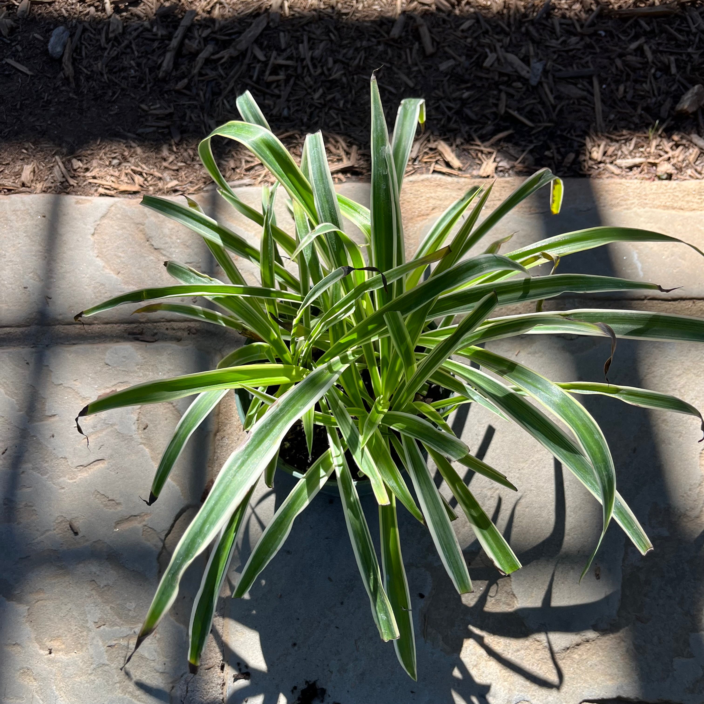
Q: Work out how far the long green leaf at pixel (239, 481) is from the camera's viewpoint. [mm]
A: 525
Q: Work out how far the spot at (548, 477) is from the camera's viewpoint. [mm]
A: 739
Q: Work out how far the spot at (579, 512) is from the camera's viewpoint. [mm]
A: 726
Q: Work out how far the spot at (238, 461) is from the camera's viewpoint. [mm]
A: 528
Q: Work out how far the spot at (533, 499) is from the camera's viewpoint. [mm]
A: 731
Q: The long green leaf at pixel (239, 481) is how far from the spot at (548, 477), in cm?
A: 30.1
